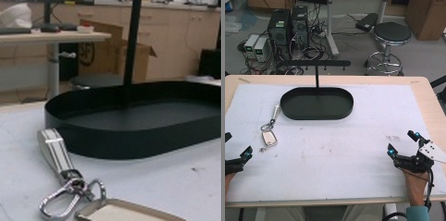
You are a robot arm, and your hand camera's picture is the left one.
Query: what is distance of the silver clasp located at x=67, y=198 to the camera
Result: 0.24 m.
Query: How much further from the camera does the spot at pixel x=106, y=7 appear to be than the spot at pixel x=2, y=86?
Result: 0.76 m.
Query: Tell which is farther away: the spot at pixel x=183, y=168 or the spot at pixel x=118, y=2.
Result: The spot at pixel x=118, y=2.
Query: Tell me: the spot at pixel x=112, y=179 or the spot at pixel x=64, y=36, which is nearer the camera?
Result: The spot at pixel x=112, y=179.
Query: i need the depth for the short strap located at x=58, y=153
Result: 0.28 m.
